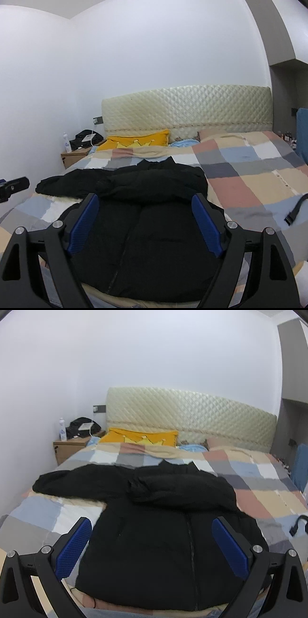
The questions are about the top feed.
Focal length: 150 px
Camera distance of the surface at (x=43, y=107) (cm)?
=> about 114.8 cm
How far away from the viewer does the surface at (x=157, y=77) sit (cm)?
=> about 128.4 cm
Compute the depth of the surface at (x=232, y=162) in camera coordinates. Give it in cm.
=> about 79.6 cm
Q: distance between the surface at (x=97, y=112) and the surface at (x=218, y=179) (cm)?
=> about 147.8 cm
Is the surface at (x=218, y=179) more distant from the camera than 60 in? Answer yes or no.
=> no
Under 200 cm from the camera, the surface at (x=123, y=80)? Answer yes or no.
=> yes
